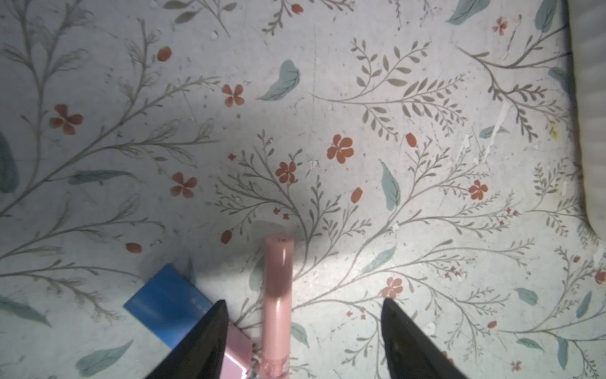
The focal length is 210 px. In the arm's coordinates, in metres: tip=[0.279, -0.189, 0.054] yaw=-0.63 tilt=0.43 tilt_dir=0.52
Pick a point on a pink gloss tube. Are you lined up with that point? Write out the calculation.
Pink gloss tube: pixel (278, 243)
Where the gripper would land: (292, 275)
Gap right in the picture ≈ -0.009 m
Gap up in the picture ≈ 0.019 m
Picture right, in the arm's axes = (cos(yaw), sin(yaw)) = (cos(-0.63), sin(-0.63)) = (0.808, -0.589)
Picture up, in the arm's axes = (-sin(yaw), cos(yaw)) = (0.589, 0.808)
Move = gap right × picture right + gap up × picture up = -0.009 × (0.808, -0.589) + 0.019 × (0.589, 0.808) = (0.004, 0.021) m
Target = tip + move = (0.279, -0.189) + (0.004, 0.021) = (0.283, -0.168) m
Length of the move = √(0.004² + 0.021²) = 0.021 m
Lined up (within 0.02 m)? 0.021 ≥ 0.02, so no
